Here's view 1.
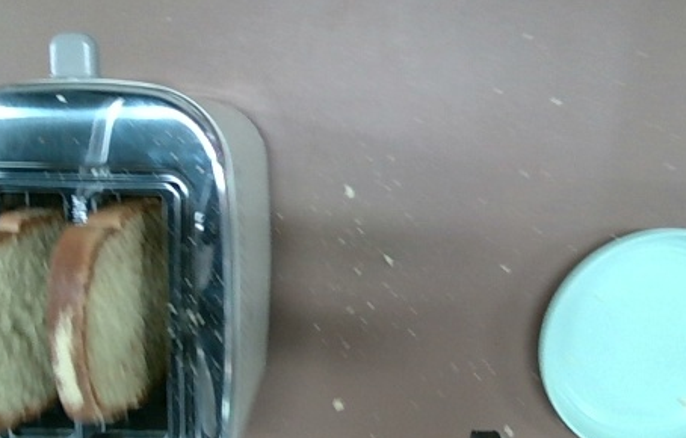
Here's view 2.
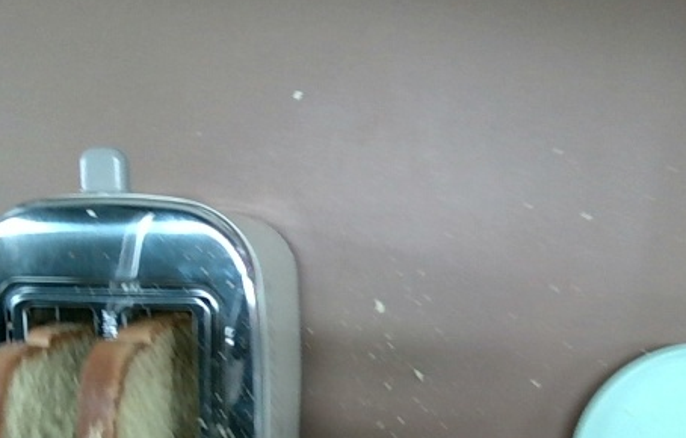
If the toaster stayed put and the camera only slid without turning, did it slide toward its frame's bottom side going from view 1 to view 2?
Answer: no
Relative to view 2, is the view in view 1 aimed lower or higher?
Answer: lower
